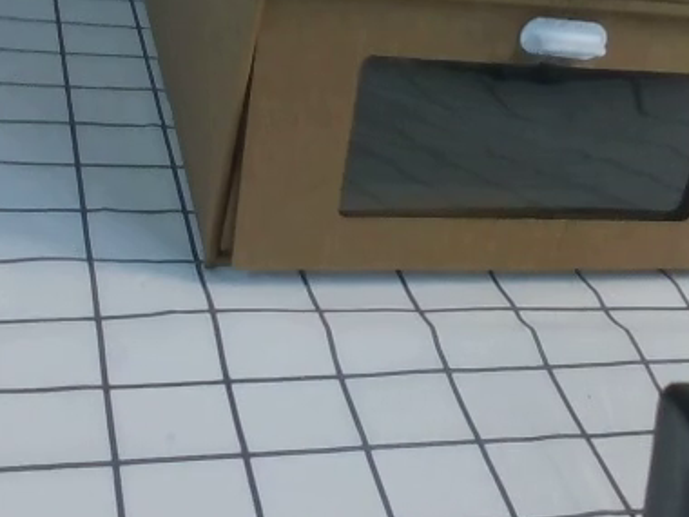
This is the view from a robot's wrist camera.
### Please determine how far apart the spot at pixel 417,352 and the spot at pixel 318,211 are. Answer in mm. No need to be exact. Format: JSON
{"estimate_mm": 73}

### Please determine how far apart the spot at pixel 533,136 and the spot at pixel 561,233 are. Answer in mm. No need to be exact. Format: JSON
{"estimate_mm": 55}

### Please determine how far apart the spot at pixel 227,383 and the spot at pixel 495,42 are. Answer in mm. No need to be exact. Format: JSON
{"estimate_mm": 172}

